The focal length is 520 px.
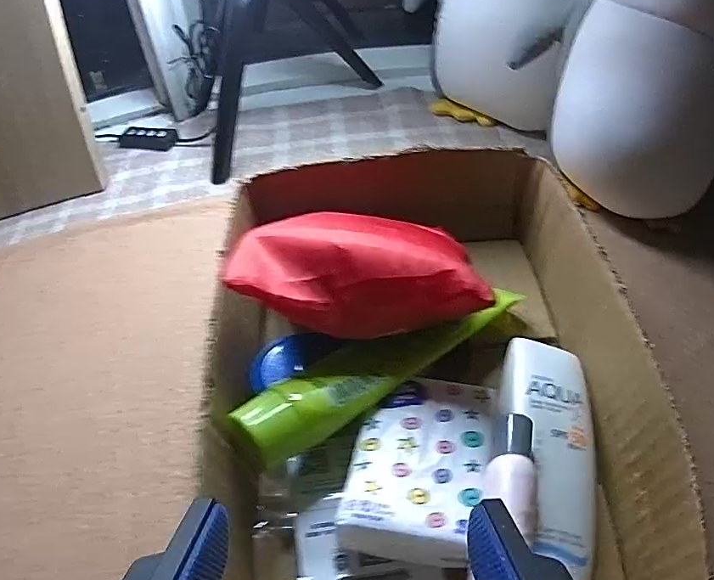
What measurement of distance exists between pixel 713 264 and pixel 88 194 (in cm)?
49.7

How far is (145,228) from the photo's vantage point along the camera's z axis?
36.6 cm

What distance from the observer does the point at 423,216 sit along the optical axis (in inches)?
12.01

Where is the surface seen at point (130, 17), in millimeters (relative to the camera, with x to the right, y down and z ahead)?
(-220, -282, 441)

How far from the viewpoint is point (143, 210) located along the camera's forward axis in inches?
15.30

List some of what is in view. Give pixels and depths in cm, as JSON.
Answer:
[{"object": "red pouch", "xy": [357, 274], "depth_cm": 19.9}, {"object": "white sunscreen tube", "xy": [552, 414], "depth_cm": 20.0}, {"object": "open brown cardboard box", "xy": [654, 431], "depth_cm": 17.4}, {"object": "grey cap", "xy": [514, 435], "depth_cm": 18.2}]

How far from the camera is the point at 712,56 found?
22.9 cm

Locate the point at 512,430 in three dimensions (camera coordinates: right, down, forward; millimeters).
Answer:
(59, 51, 185)

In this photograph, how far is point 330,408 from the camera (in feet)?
0.64

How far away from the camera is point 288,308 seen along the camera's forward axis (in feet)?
0.66

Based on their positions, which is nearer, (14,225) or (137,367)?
(137,367)

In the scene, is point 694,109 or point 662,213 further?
point 662,213

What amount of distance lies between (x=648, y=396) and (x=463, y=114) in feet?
1.03

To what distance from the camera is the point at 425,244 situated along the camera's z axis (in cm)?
20.2

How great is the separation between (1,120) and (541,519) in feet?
1.59

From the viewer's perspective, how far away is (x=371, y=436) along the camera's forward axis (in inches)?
7.64

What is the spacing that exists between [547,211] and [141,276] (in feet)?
0.84

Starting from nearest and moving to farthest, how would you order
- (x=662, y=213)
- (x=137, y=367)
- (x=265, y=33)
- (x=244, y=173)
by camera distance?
(x=137, y=367) < (x=662, y=213) < (x=244, y=173) < (x=265, y=33)
